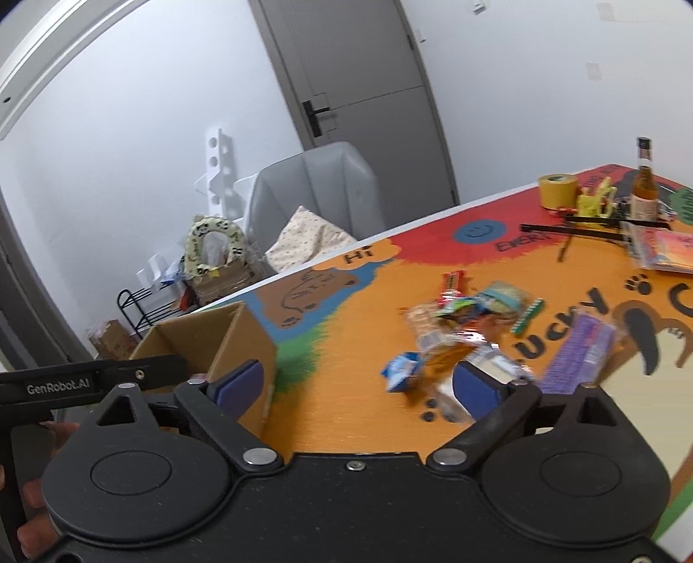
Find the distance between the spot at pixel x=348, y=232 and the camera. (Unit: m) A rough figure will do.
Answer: Close to 1.14 metres.
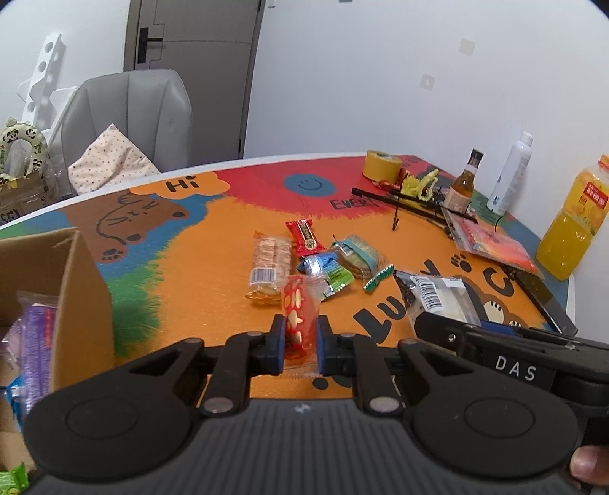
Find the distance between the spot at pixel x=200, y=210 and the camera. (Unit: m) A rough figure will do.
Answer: Close to 0.37 metres.
